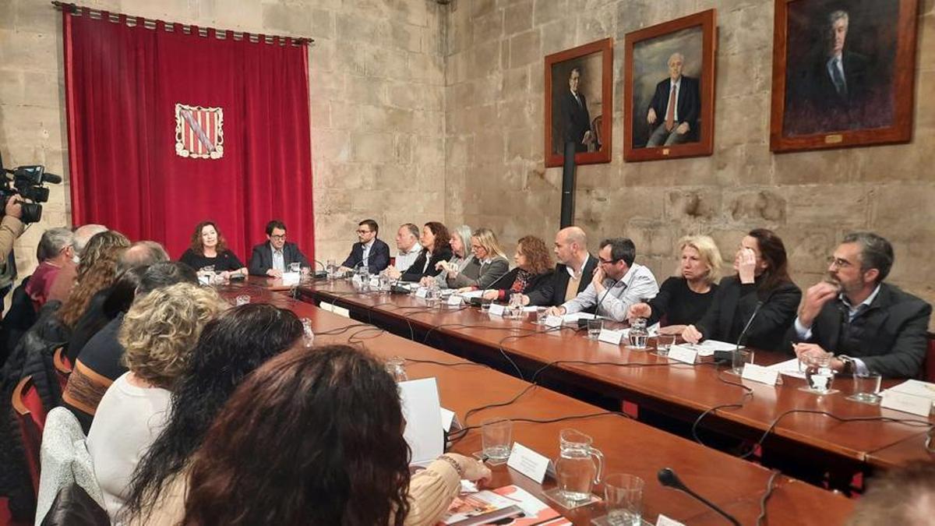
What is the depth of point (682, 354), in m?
2.699
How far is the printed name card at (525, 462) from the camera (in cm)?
157.8
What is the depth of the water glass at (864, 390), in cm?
225.0
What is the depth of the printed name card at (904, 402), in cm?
204.1
